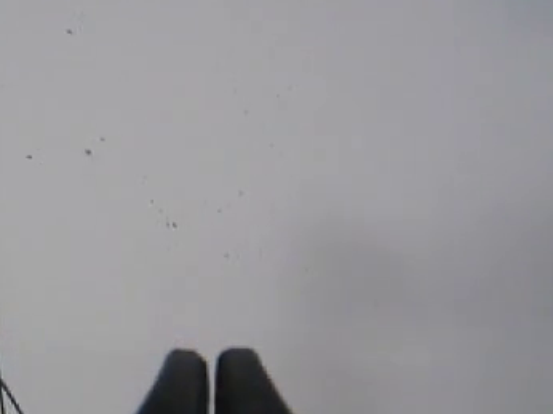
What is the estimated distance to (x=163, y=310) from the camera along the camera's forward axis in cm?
84.0

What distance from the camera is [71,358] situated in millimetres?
906

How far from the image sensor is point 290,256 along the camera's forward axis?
0.77m

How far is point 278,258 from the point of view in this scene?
0.77m

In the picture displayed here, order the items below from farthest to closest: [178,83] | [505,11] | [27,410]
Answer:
[27,410]
[178,83]
[505,11]

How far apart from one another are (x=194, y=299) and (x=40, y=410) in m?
0.28

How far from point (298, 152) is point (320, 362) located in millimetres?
209

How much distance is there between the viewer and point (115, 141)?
81.7cm

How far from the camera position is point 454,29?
0.67 meters

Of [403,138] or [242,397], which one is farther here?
[403,138]

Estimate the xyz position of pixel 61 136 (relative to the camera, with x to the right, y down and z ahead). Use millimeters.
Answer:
(-234, -76, 842)

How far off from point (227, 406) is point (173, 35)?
70.3 cm

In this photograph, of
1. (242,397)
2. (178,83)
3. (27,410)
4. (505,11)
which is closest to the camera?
(242,397)

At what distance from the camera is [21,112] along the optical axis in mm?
855

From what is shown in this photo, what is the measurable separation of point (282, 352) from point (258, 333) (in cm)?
3.1

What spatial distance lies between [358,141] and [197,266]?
0.22 m

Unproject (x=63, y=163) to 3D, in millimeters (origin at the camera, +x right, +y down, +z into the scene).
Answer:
(-234, -47, 848)

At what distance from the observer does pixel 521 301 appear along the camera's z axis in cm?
69.5

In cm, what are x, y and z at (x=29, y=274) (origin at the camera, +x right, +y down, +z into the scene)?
(-28.7, 7.8, 90.1)

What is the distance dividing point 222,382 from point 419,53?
2.004 ft

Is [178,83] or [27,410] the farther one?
[27,410]

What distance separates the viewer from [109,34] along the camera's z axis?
793 mm
